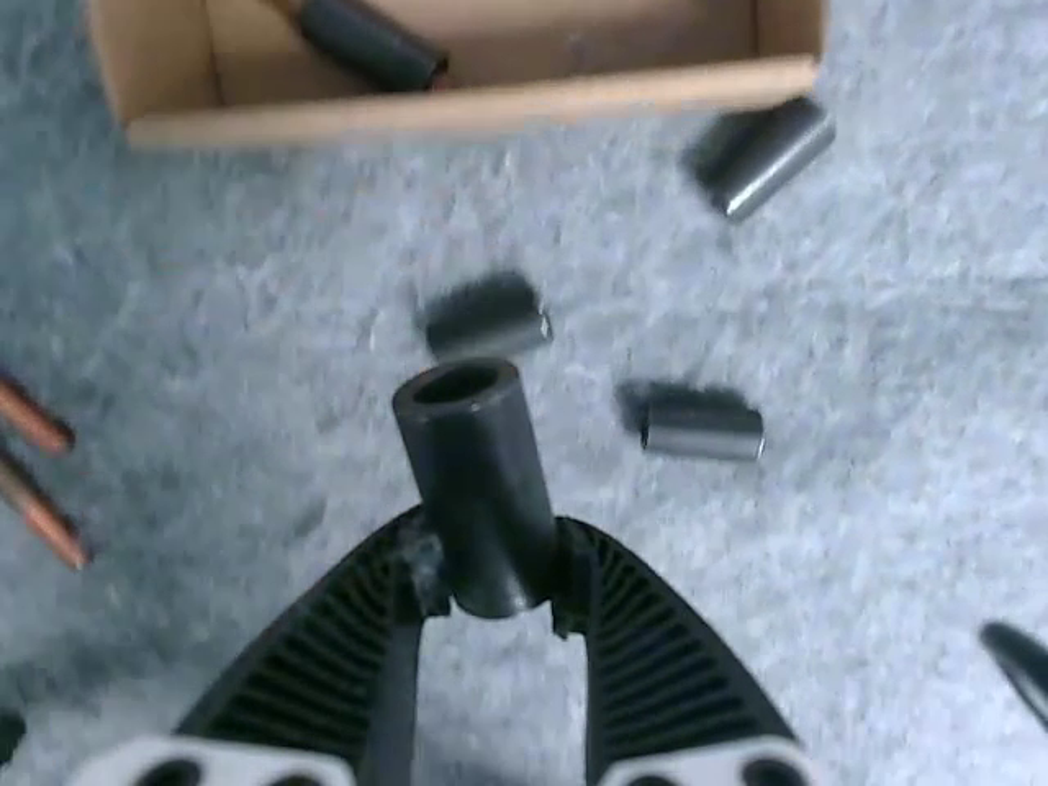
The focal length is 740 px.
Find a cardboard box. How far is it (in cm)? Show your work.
Position in the image: (460, 102)
Edges: (102, 73), (816, 73)
Span in pixels = 816 - 102 = 714 px
Physical span: about 15.2 cm
Depth = focal length * physical span / span in pixels = 740 * 15.2 / 714 = 15.8 cm
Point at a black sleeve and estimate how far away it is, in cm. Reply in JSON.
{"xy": [477, 483], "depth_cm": 10.5}
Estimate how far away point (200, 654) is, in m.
0.256
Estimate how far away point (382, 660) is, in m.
0.090
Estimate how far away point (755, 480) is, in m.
0.235
